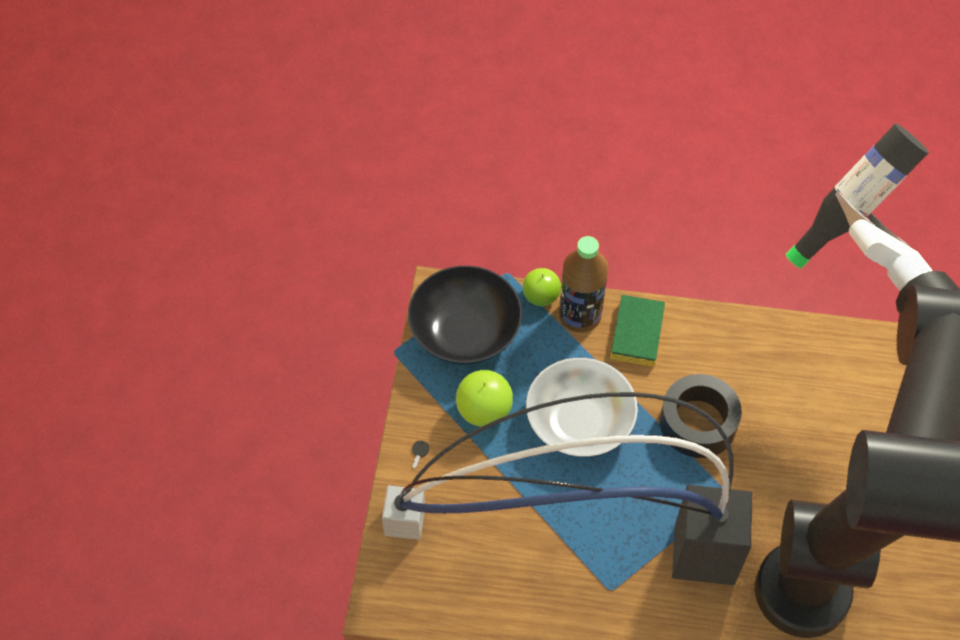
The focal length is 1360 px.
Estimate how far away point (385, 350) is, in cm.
293.4
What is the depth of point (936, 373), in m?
1.493
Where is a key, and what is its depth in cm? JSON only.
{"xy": [420, 451], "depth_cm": 200.4}
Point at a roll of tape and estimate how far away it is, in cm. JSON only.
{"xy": [707, 394], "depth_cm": 202.6}
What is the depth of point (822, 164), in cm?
319.5
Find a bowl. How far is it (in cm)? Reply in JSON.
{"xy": [464, 314], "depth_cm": 212.4}
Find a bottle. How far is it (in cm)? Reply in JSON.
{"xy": [583, 287], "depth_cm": 200.4}
